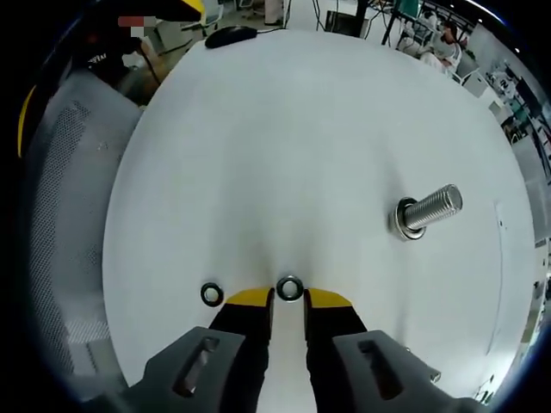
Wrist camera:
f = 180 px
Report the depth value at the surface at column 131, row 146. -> ~162 mm
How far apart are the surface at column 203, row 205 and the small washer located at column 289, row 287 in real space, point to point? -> ~92 mm
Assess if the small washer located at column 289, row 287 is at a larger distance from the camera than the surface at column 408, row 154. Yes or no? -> No
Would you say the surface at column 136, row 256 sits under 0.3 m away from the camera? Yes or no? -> Yes
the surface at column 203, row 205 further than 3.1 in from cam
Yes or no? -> Yes
